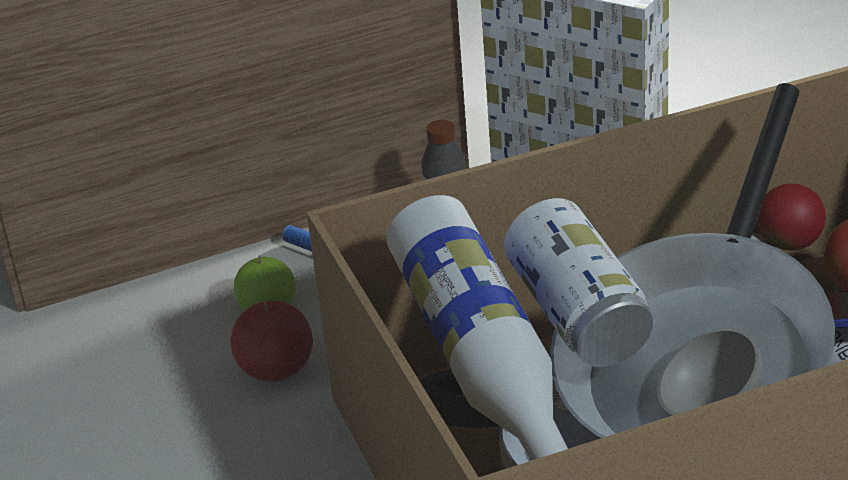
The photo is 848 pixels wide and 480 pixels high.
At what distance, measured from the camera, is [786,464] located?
1316 millimetres

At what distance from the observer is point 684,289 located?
4.944 feet

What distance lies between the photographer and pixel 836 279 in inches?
65.04

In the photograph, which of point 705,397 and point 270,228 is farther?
point 270,228

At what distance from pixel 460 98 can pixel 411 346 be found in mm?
376

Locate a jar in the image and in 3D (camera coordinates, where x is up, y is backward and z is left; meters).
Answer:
(579, 282), at (-0.035, -1.388, -0.129)

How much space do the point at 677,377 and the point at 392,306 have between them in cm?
30.4

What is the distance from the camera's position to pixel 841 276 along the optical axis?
64.64 inches

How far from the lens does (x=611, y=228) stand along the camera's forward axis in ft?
5.412

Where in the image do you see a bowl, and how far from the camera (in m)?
(709, 370), 1.431 m

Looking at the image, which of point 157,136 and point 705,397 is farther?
point 157,136

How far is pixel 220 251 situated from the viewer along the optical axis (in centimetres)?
186.5

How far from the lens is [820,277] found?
1739mm

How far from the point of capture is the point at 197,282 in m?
1.824

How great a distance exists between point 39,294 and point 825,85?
0.848 metres

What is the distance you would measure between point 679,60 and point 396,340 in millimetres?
711

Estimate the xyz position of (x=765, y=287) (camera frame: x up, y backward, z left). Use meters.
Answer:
(-0.042, -1.472, -0.300)

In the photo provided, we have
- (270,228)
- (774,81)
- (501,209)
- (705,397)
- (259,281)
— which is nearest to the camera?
(705,397)

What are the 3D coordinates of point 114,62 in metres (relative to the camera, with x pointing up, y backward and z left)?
(0.180, -1.697, 0.313)
